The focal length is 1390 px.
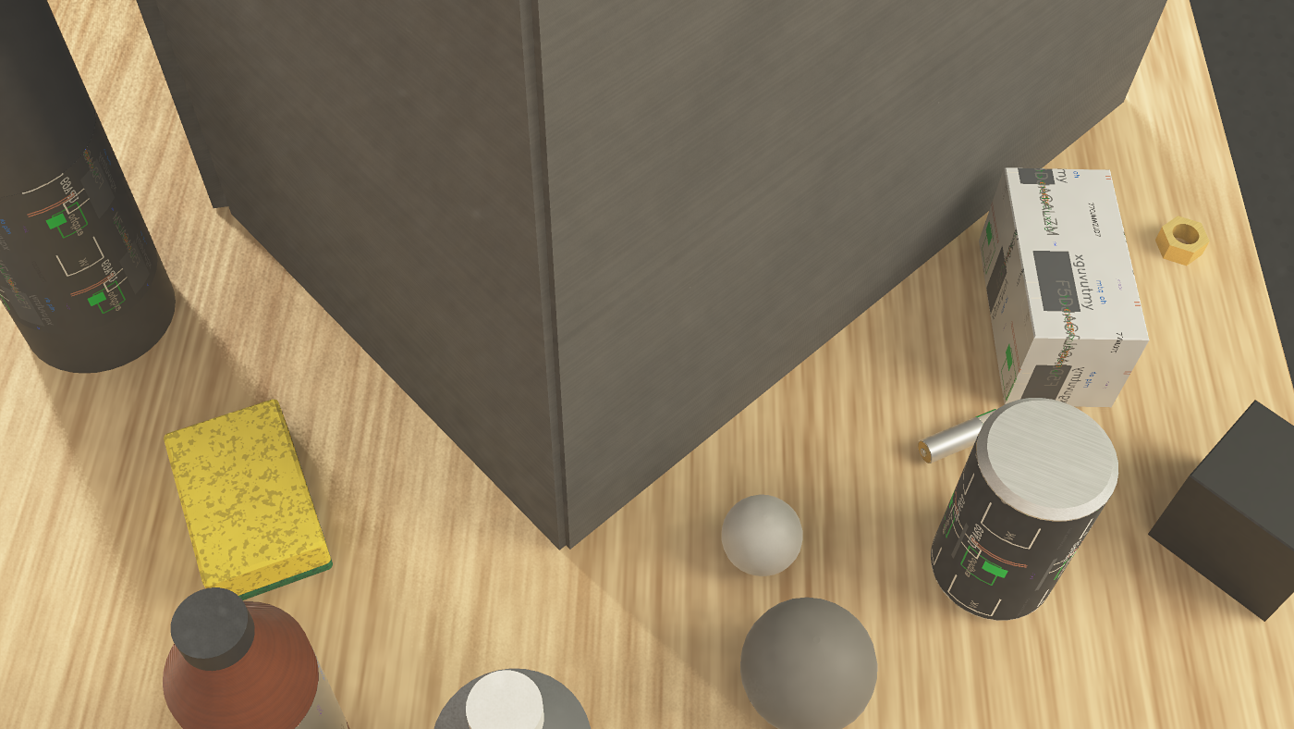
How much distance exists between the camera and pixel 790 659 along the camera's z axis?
25.61 inches

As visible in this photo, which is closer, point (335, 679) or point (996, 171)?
point (335, 679)

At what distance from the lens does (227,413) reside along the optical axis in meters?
0.792

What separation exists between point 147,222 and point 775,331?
40.4cm

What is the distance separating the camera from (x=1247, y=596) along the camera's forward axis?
731mm

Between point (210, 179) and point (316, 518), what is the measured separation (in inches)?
9.80

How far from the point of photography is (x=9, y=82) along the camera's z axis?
0.631 metres

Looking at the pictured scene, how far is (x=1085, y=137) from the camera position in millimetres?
924

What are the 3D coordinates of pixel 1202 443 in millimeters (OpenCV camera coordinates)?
(317, 45, 794)

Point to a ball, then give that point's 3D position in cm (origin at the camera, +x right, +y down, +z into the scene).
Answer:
(762, 535), at (5.9, 8.7, 71.1)

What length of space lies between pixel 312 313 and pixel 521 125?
38.9cm

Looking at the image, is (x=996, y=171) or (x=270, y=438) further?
(x=996, y=171)

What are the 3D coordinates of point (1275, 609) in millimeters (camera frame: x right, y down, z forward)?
(326, 127, 721)

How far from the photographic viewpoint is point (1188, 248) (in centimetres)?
85.6

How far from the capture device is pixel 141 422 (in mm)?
788

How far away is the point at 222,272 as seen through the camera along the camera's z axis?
84.8 cm

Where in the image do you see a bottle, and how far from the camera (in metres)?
(244, 668), 0.560 metres

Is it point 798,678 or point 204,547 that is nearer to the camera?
point 798,678

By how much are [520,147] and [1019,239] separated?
38.9 cm
